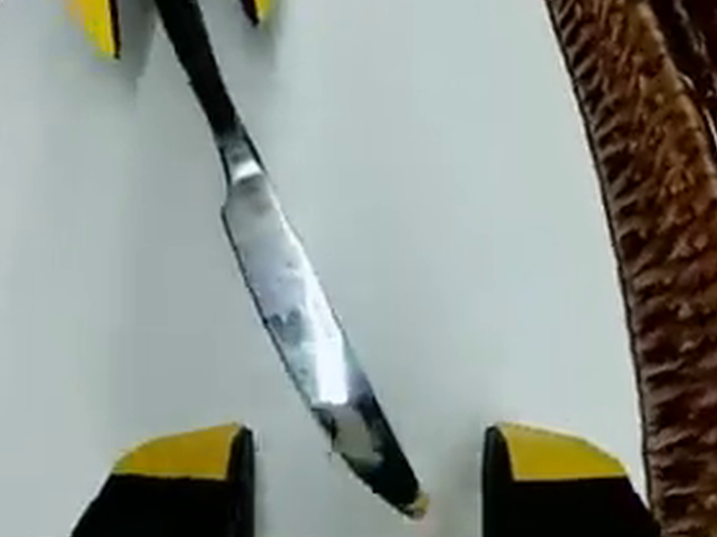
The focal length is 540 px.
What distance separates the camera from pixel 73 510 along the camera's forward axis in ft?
0.39

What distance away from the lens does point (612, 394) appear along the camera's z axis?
6.10 inches

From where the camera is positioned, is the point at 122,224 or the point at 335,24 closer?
the point at 122,224

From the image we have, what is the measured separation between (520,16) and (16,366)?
0.23 metres

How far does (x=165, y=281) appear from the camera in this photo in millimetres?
146

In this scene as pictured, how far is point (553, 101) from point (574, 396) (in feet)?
0.36

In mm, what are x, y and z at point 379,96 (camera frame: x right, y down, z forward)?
(7, -59, 180)

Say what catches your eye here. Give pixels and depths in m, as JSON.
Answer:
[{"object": "knife", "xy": [268, 258], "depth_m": 0.153}]

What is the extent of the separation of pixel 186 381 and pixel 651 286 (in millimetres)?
139

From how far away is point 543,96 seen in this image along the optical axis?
0.19m

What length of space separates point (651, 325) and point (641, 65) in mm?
83

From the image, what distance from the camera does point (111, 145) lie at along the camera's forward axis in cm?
16.0

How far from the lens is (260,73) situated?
17.6 cm

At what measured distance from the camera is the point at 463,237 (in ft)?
0.55

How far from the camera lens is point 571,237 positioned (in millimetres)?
172

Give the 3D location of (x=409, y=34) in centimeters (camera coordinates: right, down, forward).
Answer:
(2.0, -8.9, 19.3)

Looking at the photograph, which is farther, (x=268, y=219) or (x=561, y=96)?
(x=561, y=96)
